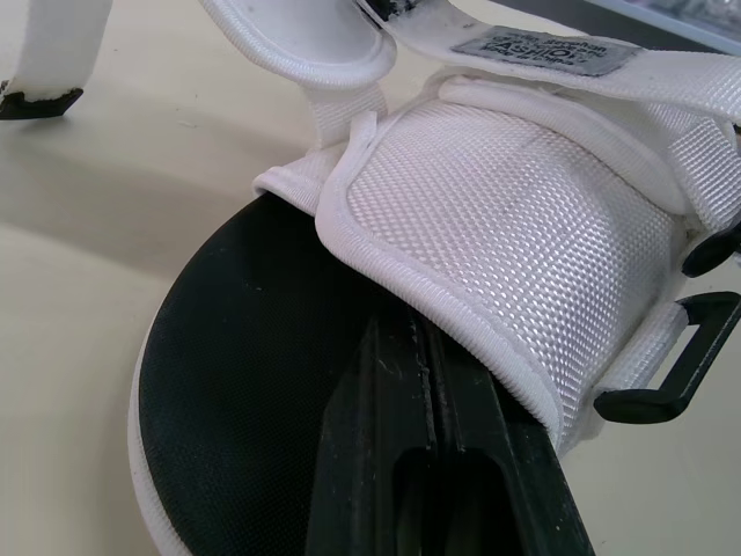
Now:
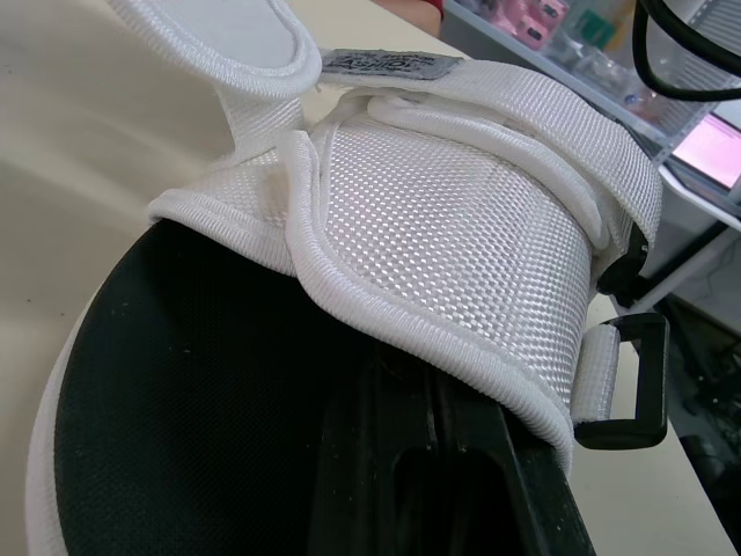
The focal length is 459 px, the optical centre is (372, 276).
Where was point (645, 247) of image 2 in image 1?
moved
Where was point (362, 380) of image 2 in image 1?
on the gripper
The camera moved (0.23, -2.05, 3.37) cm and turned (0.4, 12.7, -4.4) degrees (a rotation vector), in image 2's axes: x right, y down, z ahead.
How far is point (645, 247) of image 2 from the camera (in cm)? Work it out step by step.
Match in image 1: it moved, so can't triangulate
Estimated depth ≈ 9.0 cm
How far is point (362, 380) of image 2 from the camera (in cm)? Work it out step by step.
Match in image 1: it moves with the camera, so can't triangulate
Estimated depth ≈ 6.3 cm
